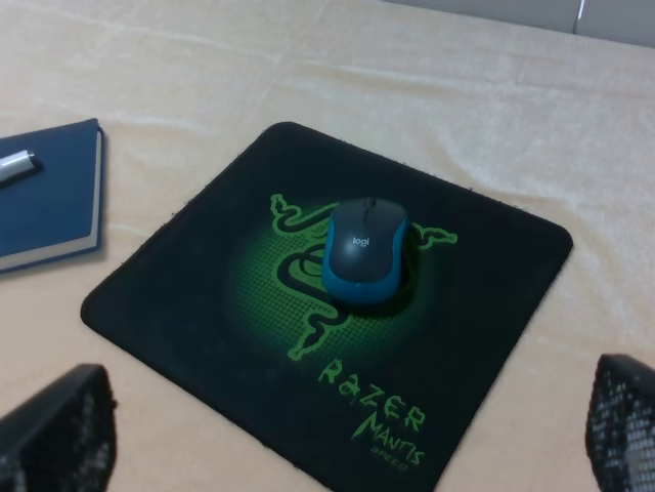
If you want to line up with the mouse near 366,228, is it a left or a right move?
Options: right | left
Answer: right
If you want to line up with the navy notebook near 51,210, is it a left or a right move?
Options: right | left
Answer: left
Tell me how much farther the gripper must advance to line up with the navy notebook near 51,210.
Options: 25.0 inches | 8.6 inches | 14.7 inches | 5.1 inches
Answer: 14.7 inches
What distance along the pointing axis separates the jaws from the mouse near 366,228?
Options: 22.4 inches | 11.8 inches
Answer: 11.8 inches
